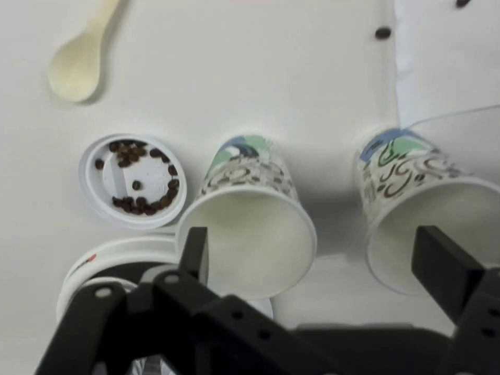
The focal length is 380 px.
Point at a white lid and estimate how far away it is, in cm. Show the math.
Location: (86, 173)
Edges: (80, 181), (186, 181)
Apparent size = 186 - 80 = 106 px
Actual size ≈ 9.4 cm
Depth = focal length × actual size / apparent size = 380 × 9.4 / 106 = 33.7 cm
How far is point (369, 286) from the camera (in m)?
0.404
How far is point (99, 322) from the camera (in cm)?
9.5
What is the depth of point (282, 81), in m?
0.293
